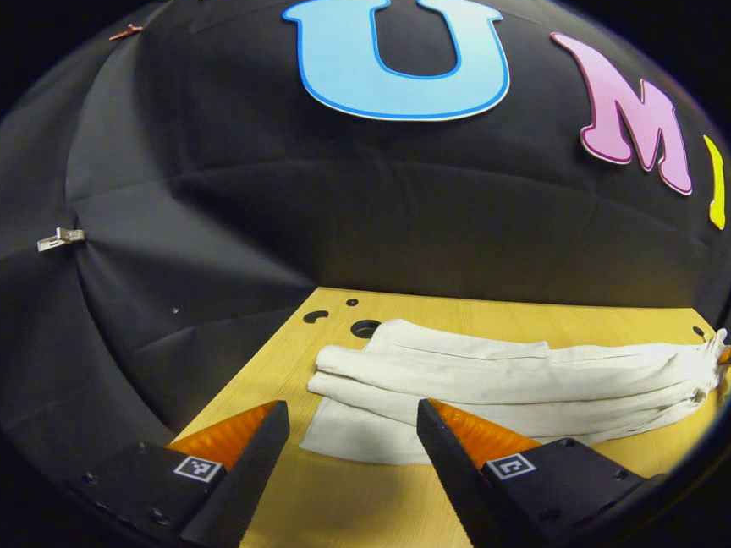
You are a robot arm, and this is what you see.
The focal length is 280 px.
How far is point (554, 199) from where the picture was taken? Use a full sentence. In camera coordinates, point (554, 199) has a depth of 314mm.
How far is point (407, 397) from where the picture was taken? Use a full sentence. In camera coordinates, point (407, 397) has a depth of 267mm.
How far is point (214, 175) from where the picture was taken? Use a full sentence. In camera coordinates, point (214, 175) has a depth of 384mm.
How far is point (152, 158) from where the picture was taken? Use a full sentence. In camera coordinates, point (152, 158) has a depth of 352mm.
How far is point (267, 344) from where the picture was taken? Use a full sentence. In camera coordinates, point (267, 344) has a depth of 379mm.
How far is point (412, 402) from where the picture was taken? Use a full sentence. In camera coordinates, point (412, 402) has a depth of 258mm.
